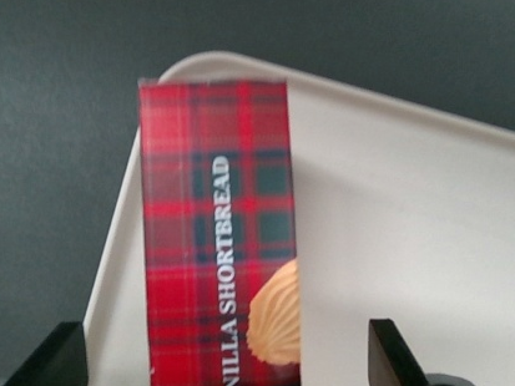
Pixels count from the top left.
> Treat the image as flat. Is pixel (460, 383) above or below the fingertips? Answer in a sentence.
In the image, pixel (460, 383) is below the fingertips.
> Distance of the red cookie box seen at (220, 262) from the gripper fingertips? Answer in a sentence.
The separation between the fingertips and the red cookie box seen at (220, 262) measures 4.4 cm.
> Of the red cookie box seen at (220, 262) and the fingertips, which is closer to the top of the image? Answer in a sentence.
The red cookie box seen at (220, 262) is closer to the top edge than the fingertips.
